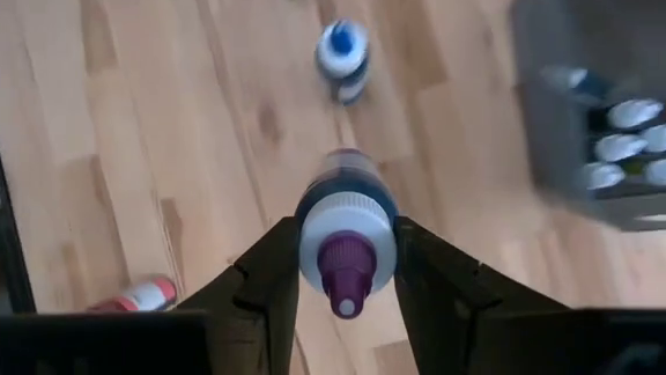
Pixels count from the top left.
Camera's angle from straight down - 3°
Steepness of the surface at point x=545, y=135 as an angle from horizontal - 3°
